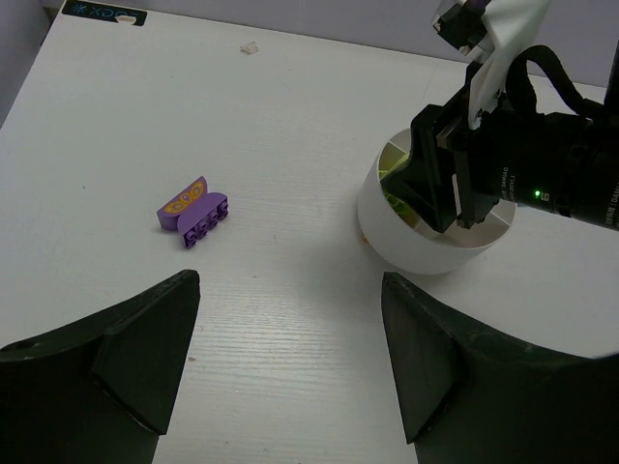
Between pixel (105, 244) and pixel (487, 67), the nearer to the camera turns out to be pixel (487, 67).
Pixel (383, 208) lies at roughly 362 millimeters from the camera.
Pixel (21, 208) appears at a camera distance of 393 millimeters.
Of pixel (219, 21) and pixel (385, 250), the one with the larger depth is pixel (219, 21).
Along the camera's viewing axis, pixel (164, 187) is 431 millimeters out.
